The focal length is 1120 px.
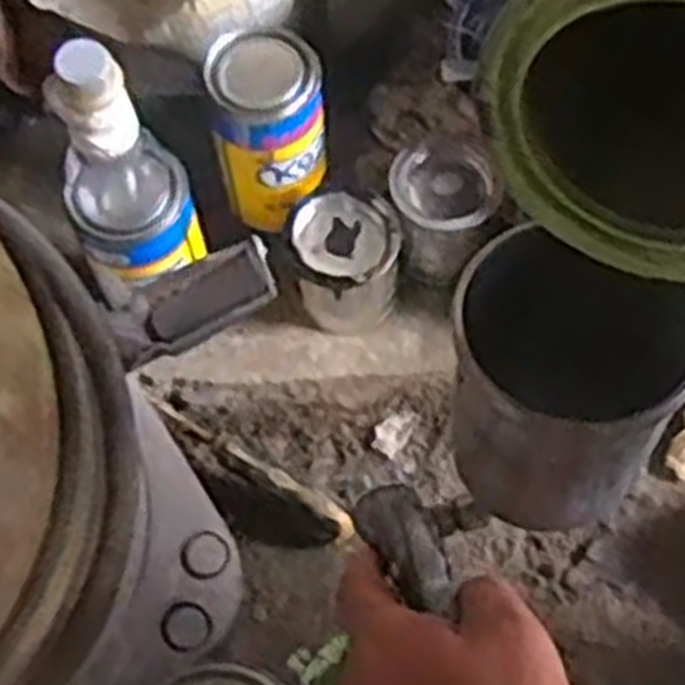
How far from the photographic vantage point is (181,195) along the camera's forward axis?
678 mm

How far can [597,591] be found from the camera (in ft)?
2.406

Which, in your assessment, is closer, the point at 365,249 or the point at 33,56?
the point at 365,249

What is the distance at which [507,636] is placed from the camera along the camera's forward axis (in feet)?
1.205

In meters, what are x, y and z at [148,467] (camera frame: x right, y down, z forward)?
(-0.119, 0.077, 0.689)

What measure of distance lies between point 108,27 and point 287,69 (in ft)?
0.447

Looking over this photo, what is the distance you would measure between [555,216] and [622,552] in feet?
1.542

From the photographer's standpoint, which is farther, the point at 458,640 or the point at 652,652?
the point at 652,652

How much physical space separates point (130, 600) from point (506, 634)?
35.1cm

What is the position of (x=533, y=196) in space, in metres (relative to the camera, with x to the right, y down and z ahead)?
(0.056, -0.043, 0.332)

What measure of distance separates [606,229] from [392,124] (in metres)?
0.521

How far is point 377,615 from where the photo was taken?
15.52 inches

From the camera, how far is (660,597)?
29.06 inches

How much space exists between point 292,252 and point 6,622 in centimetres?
39.1

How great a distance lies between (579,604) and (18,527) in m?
0.460

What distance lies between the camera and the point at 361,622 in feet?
1.296

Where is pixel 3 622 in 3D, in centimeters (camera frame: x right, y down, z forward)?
(-11.4, 9.4, 37.2)

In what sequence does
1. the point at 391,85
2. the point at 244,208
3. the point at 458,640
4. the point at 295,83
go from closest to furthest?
1. the point at 458,640
2. the point at 295,83
3. the point at 244,208
4. the point at 391,85

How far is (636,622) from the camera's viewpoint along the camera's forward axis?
28.54 inches

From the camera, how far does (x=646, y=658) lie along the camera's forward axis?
0.714m

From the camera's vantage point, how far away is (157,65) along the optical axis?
0.845 meters

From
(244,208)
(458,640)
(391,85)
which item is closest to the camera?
(458,640)

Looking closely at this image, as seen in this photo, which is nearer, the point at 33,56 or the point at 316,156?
the point at 316,156
